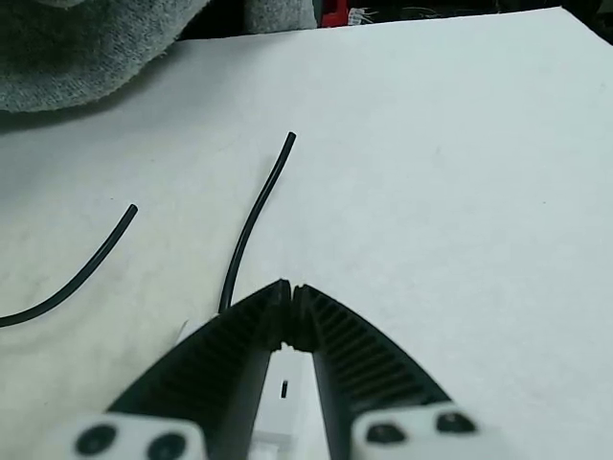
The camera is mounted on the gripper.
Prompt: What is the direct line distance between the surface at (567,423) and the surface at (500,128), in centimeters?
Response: approximately 19.0 cm

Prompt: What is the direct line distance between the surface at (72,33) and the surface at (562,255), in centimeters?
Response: approximately 30.1 cm

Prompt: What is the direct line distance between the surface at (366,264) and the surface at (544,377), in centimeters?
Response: approximately 9.6 cm

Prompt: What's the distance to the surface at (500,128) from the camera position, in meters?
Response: approximately 0.300 m

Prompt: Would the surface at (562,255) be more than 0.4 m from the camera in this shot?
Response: no

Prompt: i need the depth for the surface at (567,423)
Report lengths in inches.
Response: approximately 7.3 in

